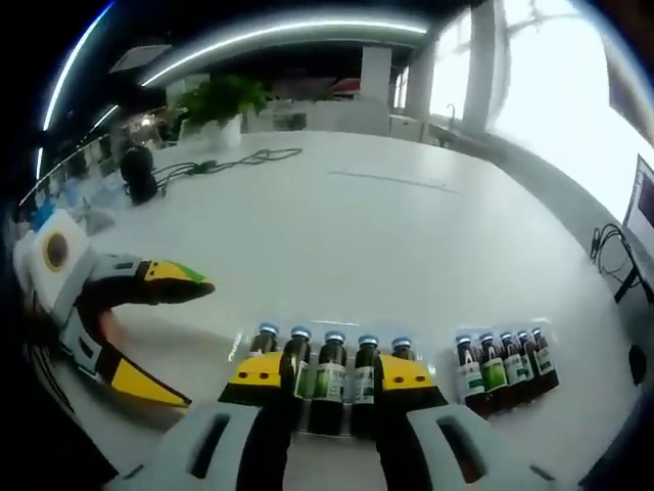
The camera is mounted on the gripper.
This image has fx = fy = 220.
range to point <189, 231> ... 25.6 centimetres.
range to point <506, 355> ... 11.9 centimetres.
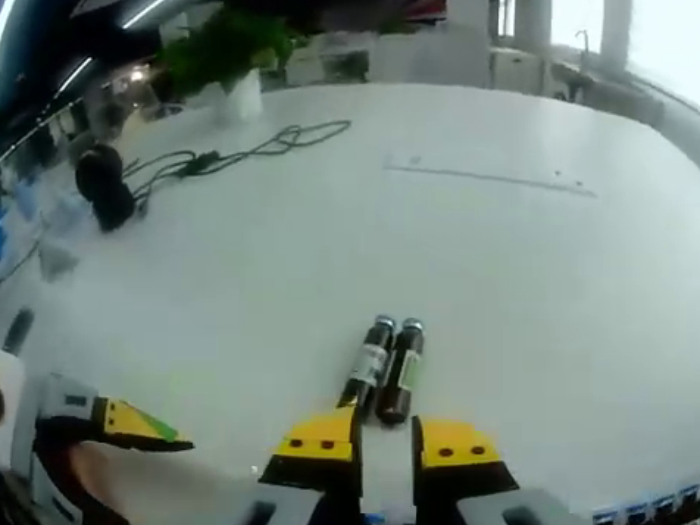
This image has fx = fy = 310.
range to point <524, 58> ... 177.8 centimetres.
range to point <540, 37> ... 201.9 centimetres.
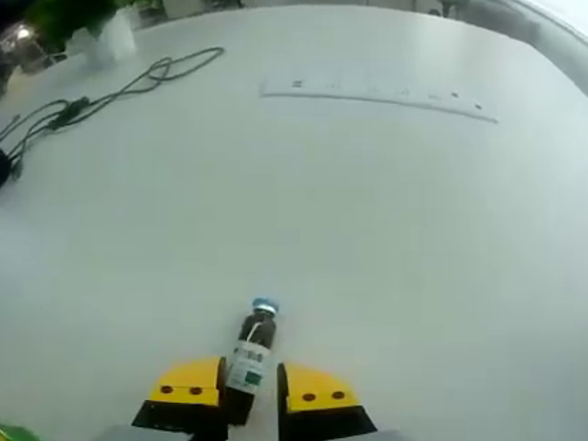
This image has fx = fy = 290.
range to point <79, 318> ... 15.2 centimetres.
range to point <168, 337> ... 14.7 centimetres.
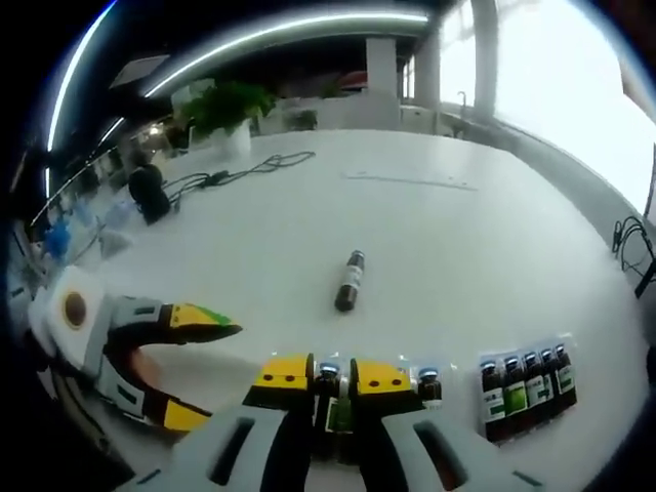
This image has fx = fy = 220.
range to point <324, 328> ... 17.9 centimetres.
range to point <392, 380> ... 7.9 centimetres.
